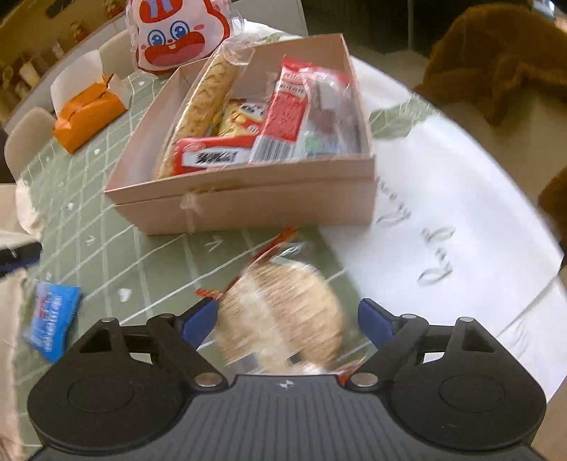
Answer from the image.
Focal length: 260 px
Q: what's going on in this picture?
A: a black gripper is reaching over a round snack in clear wrapping on a green and white cloth, with an open box of packaged snacks just behind it.
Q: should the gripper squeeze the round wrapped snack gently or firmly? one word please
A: gently
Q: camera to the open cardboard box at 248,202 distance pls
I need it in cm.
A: 16.7 centimetres.
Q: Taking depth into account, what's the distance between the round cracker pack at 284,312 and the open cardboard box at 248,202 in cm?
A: 7.2 centimetres.
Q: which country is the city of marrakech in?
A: marrakech is in morocco.
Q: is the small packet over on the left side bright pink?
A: no, the packet on the left is blue.
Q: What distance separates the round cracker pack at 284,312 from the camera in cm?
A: 14.6 centimetres.
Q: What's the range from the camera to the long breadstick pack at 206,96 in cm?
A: 19.8 centimetres.
